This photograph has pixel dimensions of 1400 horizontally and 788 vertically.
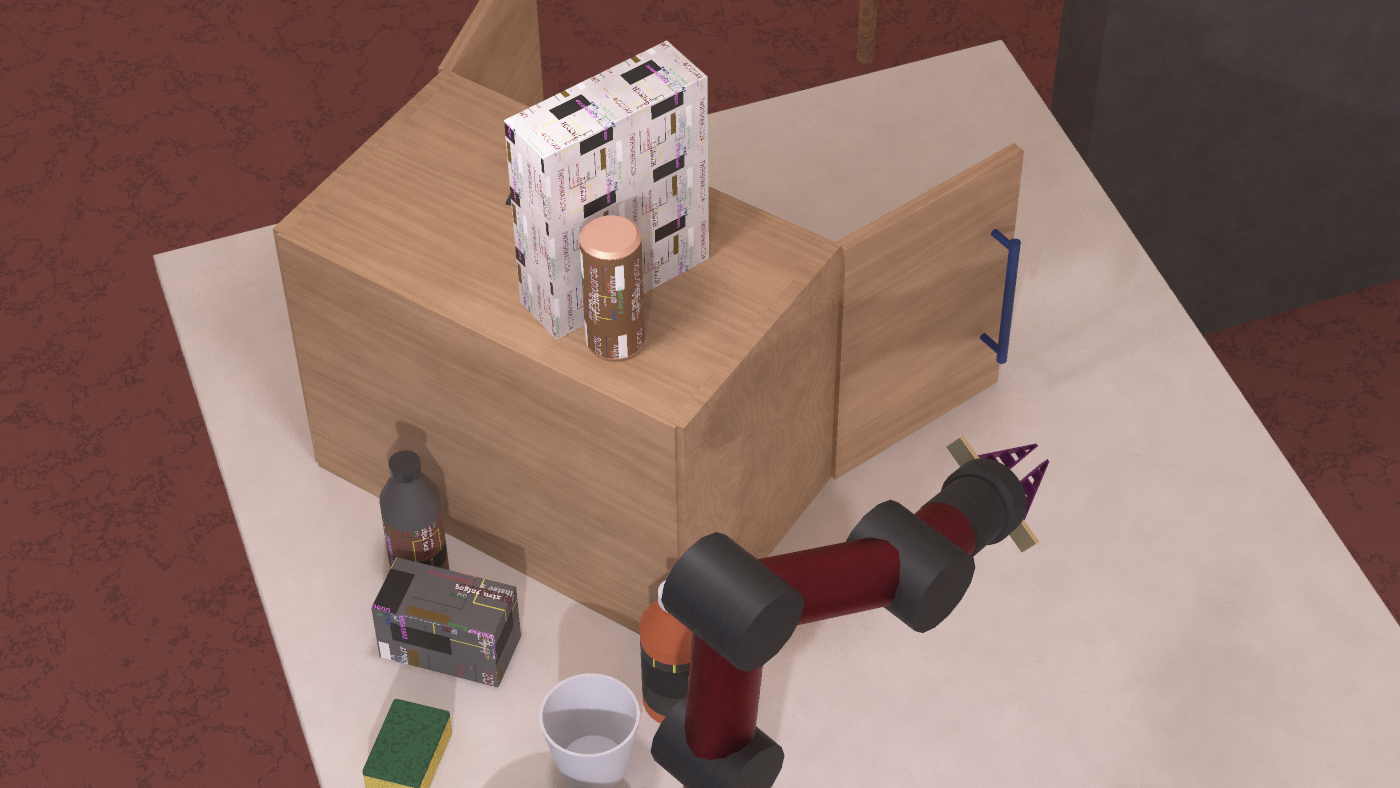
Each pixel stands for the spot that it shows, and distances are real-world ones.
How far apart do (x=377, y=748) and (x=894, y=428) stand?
0.630 meters

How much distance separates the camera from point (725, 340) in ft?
7.575

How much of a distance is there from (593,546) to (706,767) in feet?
1.141

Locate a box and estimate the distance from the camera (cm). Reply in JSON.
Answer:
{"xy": [608, 169], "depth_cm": 220.6}

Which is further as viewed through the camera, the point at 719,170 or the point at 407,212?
the point at 719,170

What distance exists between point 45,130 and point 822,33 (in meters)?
1.271

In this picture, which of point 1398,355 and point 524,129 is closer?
point 524,129

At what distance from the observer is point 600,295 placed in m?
2.230

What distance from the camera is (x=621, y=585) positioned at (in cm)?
246.6

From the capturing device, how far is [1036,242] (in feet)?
9.377

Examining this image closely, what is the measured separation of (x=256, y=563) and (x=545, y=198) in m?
0.598

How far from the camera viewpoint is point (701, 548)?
205.1cm

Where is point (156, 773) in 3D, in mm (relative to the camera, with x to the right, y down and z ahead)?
(-700, 489, 3339)

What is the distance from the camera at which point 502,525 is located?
2.519 metres

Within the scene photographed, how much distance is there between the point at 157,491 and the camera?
143.78 inches

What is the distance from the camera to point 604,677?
2.377 m

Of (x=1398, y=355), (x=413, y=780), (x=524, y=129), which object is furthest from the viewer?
(x=1398, y=355)

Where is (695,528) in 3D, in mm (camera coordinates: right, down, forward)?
(-4, 123, 2364)
